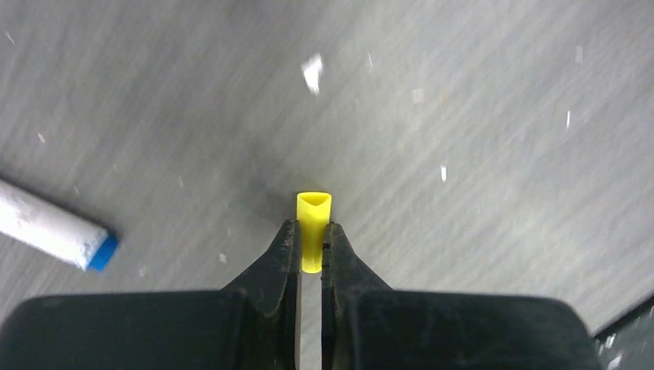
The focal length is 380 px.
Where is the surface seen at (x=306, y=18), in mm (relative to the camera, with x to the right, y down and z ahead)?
(-7, -53, 120)

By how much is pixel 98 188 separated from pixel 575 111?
0.586ft

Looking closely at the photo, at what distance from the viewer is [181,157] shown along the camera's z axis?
0.136 m

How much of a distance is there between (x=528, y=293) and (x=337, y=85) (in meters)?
0.133

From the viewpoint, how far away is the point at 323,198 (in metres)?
0.142

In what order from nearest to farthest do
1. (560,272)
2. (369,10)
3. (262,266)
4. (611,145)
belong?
(262,266)
(369,10)
(611,145)
(560,272)

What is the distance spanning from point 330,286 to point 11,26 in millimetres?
125

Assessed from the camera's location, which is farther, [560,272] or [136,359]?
[560,272]

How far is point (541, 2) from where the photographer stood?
124mm

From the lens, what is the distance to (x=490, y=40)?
12.8cm

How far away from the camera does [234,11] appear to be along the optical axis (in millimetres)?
117

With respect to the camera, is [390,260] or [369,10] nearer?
[369,10]

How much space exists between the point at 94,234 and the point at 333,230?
0.088 metres

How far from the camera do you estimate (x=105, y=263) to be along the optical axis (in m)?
0.141

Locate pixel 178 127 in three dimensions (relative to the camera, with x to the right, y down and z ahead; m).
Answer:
(-0.052, -0.020, 0.131)

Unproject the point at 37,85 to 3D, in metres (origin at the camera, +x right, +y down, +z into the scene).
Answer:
(-0.095, -0.033, 0.121)

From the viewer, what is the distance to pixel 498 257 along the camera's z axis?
16.9 centimetres

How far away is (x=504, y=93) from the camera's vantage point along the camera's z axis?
5.37 inches

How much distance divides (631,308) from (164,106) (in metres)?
0.232

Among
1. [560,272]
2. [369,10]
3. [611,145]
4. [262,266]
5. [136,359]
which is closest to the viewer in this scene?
[136,359]

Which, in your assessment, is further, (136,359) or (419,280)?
(419,280)

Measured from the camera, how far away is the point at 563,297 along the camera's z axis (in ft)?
0.599

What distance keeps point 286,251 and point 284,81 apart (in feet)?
0.191
